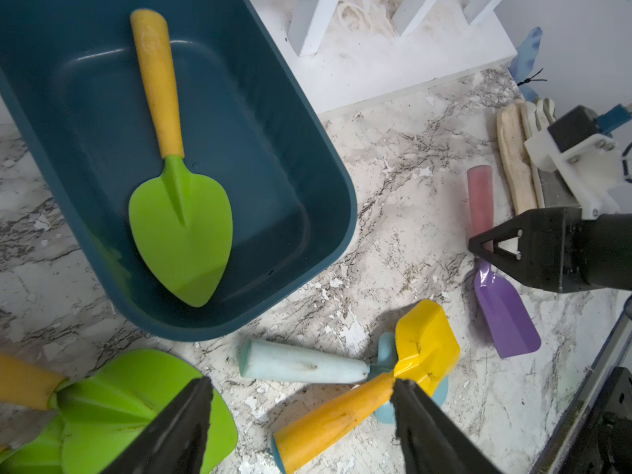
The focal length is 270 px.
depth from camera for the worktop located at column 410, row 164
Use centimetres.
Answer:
32.8 centimetres.
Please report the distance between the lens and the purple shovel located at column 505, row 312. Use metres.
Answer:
0.296 metres.
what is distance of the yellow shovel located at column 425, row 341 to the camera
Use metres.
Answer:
0.241 metres.
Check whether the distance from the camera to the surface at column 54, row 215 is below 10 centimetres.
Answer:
No.
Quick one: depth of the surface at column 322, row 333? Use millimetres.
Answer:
233 millimetres.
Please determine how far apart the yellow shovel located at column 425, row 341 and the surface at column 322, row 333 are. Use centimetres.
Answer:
9.2 centimetres.
